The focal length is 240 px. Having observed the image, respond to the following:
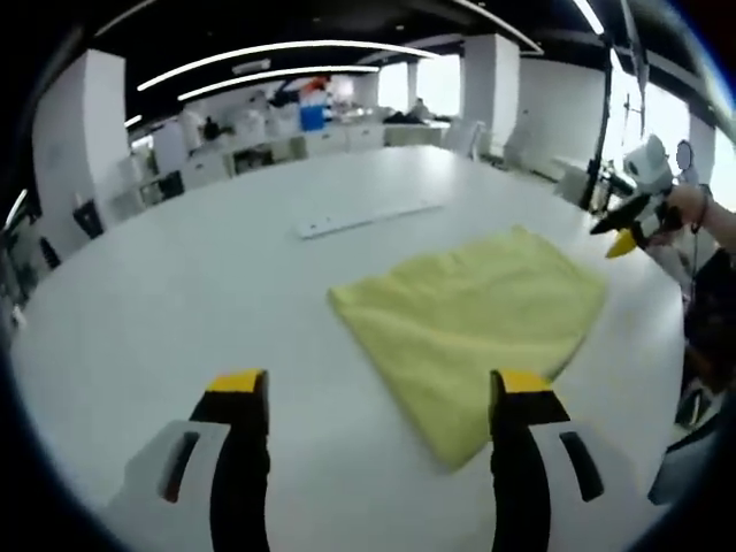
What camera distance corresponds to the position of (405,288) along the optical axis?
0.268 meters

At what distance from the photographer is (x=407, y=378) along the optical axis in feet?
0.600

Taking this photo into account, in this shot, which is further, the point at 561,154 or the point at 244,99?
the point at 244,99

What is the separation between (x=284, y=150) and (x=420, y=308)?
13.946ft

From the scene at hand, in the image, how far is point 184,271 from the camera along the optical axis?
11.68 inches

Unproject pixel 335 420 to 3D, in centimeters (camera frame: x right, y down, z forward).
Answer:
(-3.1, 11.1, 15.6)

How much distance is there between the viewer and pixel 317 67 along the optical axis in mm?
4357

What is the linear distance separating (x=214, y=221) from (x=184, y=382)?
384mm

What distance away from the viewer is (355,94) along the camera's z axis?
15.625 ft

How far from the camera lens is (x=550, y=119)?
2.845 m

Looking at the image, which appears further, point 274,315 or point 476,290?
point 476,290

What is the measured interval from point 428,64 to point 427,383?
20.191 feet

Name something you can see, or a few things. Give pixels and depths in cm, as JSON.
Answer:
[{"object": "yellow garment", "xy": [477, 317], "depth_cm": 22.9}, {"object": "white worktop", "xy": [173, 288], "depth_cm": 26.7}]

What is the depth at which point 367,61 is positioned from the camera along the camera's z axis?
4559 mm

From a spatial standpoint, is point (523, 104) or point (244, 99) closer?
point (523, 104)

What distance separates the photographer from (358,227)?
38.7 centimetres

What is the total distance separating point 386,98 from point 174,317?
620.1cm

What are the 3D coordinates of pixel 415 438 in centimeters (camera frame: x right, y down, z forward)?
(2.8, 12.0, 14.4)
